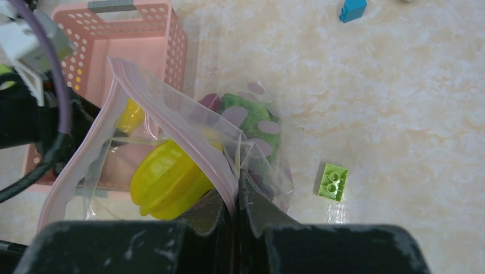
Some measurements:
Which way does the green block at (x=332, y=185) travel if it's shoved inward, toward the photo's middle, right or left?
left
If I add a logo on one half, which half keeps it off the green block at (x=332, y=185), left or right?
left
